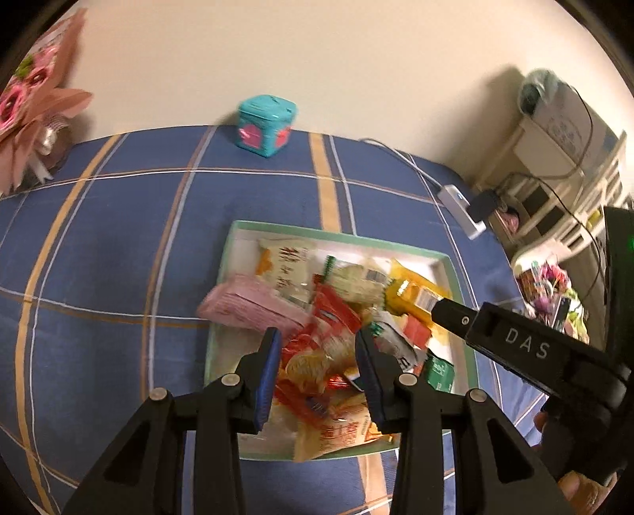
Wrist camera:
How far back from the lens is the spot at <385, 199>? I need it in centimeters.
Around 38.3 centimeters
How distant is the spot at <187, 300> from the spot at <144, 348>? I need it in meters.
Around 0.070 meters
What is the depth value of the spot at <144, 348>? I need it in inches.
Around 7.4 inches
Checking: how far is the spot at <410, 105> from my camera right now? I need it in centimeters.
Around 40.2 centimeters
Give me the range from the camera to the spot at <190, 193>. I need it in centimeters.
Around 29.1 centimeters
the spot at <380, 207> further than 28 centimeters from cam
Yes
